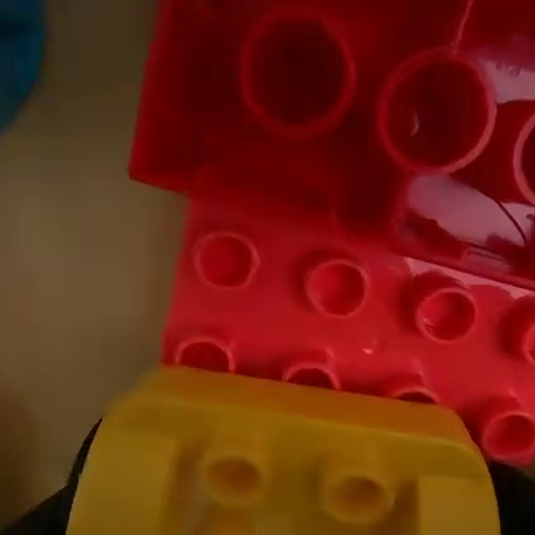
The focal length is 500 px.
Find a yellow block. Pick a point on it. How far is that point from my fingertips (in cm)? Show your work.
Where the fingertips would meet: pixel (297, 495), depth ≈ 9.5 cm
Yellow block: pixel (286, 418), depth ≈ 6.6 cm
Ahead = object depth - fingertip depth = 6.6 - 9.5 = -2.9 cm
Right of the fingertips ≈ -0.2 cm
Down from the fingertips ≈ -2.1 cm
Distance = sqrt(ahead^2 + right^2 + down^2) = sqrt((-2.9)^2 + (-0.2)^2 + (-2.1)^2) = 3.6 cm
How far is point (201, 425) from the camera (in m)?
0.07
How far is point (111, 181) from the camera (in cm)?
8.6
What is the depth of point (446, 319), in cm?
7.5
